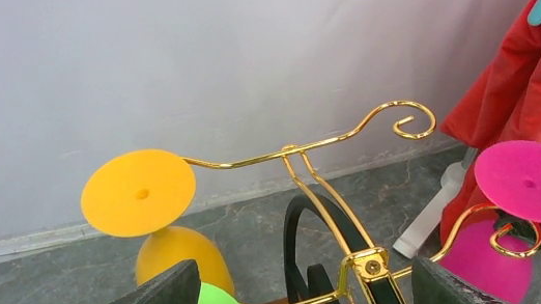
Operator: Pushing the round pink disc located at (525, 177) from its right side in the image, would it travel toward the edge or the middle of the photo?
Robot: the middle
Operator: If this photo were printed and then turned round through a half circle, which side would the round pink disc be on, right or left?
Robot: left
